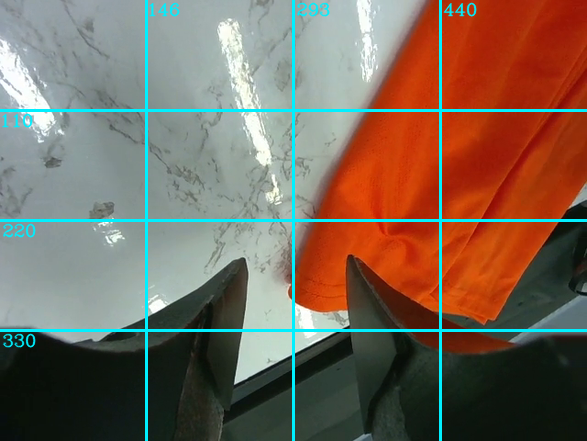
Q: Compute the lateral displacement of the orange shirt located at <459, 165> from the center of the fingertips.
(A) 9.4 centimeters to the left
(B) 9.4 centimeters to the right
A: B
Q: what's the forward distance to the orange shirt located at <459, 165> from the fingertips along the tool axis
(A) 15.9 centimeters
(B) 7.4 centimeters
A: B
